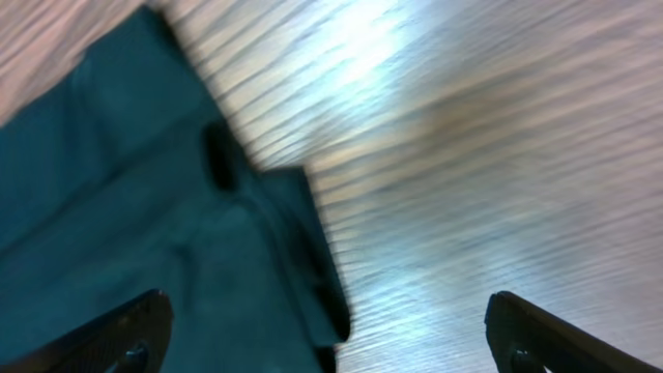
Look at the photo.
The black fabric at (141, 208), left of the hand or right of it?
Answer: left
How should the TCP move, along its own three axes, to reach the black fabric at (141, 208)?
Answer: 11.4 cm to the left; 2.6 cm down; 10.6 cm forward
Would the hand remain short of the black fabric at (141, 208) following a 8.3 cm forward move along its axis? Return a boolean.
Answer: true
